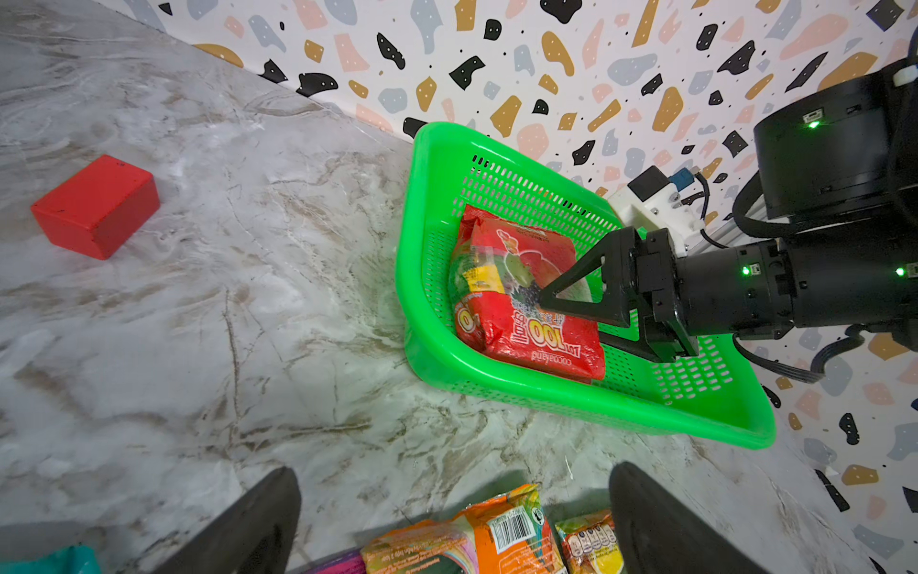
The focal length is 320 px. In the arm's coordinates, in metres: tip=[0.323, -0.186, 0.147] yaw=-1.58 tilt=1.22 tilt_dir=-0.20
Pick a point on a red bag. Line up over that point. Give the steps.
Red bag: pixel (508, 258)
Where the gripper would land: (347, 536)
Gap right in the picture ≈ 0.087 m
Gap up in the picture ≈ 0.194 m
Picture right, in the arm's axes = (cos(yaw), sin(yaw)) = (cos(-1.58), sin(-1.58)) = (-0.009, -1.000)
Picture up, in the arm's axes = (-sin(yaw), cos(yaw)) = (1.000, -0.009)
Move = gap right · picture right + gap up · picture up = 0.087 · (-0.009, -1.000) + 0.194 · (1.000, -0.009) = (0.193, -0.089) m
New position = tip + move = (0.323, -0.186) + (0.193, -0.089) = (0.516, -0.275) m
Distance to move = √(0.193² + (-0.089)²) = 0.213 m
Lined up already (within 0.02 m)? 0.213 ≥ 0.02, so no
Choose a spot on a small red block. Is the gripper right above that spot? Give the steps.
Small red block: pixel (100, 206)
Where the gripper would land: (347, 536)
Gap right in the picture ≈ -0.185 m
Gap up in the picture ≈ 0.142 m
Picture right, in the arm's axes = (cos(yaw), sin(yaw)) = (cos(-1.58), sin(-1.58)) = (-0.009, -1.000)
Picture up, in the arm's axes = (-sin(yaw), cos(yaw)) = (1.000, -0.009)
Move = gap right · picture right + gap up · picture up = -0.185 · (-0.009, -1.000) + 0.142 · (1.000, -0.009) = (0.144, 0.184) m
New position = tip + move = (0.323, -0.186) + (0.144, 0.184) = (0.467, -0.002) m
Distance to move = √(0.144² + 0.184²) = 0.234 m
Lined up (within 0.02 m)? 0.234 ≥ 0.02, so no
